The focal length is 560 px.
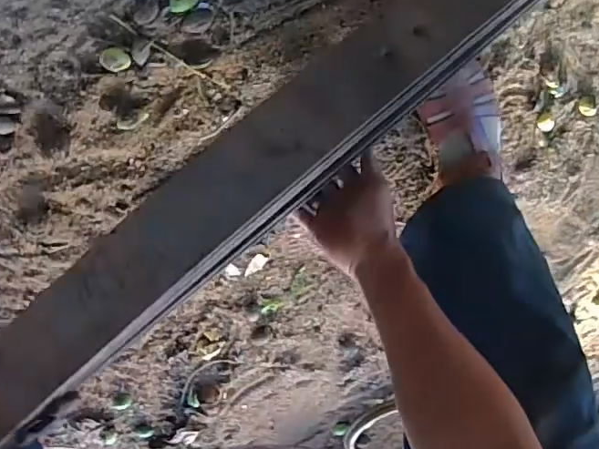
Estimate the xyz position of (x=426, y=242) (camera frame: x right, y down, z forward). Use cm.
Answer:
(14.0, 1.7, 60.7)

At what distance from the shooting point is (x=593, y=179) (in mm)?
794

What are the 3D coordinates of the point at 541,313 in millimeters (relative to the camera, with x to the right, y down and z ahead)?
(231, 78, 493)

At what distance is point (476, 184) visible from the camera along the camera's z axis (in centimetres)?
61.4

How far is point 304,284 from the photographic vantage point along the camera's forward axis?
73.7 cm

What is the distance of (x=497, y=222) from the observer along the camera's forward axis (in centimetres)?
57.9

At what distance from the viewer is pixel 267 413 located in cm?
85.2

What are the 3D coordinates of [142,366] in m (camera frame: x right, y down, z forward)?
(-0.215, 0.194, 0.729)

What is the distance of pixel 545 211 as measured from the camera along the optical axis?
2.613 feet

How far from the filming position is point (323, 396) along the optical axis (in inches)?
34.13

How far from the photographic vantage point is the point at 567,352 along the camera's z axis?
1.465 ft

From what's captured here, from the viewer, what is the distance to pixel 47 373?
0.376 metres
